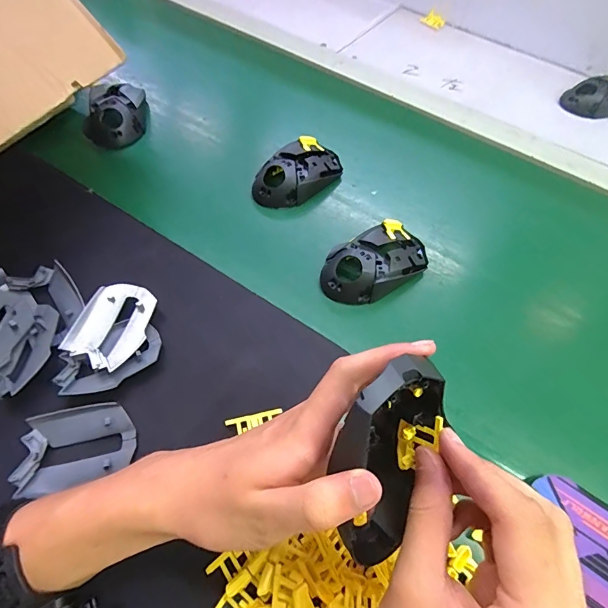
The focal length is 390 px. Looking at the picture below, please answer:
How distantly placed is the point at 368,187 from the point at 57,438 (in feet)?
1.332

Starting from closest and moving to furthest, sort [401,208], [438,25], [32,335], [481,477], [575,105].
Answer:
1. [481,477]
2. [32,335]
3. [401,208]
4. [575,105]
5. [438,25]

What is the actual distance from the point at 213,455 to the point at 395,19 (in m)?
0.828

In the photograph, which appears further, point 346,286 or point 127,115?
point 127,115

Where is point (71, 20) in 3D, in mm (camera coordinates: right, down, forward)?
(-209, -254, 353)

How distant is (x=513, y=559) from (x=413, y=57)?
728mm

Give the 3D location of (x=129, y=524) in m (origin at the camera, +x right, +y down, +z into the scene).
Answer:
(-0.092, 0.117, 0.208)

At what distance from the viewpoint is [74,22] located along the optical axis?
355 mm

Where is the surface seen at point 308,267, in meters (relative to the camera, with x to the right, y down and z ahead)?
(0.005, -0.039, 0.427)

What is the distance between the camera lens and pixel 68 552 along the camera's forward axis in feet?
0.692

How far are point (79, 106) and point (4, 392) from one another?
39.5cm

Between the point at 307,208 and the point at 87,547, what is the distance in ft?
1.211

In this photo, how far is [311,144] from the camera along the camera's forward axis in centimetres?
48.6

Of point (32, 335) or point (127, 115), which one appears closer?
point (32, 335)

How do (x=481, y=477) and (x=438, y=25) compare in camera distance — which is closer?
(x=481, y=477)

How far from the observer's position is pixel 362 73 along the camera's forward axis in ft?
2.049

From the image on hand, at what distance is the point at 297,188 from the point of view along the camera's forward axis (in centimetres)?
44.4

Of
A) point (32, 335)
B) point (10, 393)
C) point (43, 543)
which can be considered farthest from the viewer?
point (32, 335)

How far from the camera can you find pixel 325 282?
391 mm

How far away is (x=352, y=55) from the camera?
65.1 centimetres

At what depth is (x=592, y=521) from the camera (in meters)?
0.290

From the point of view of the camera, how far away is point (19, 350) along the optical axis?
1.097ft

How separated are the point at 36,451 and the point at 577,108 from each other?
2.632 feet
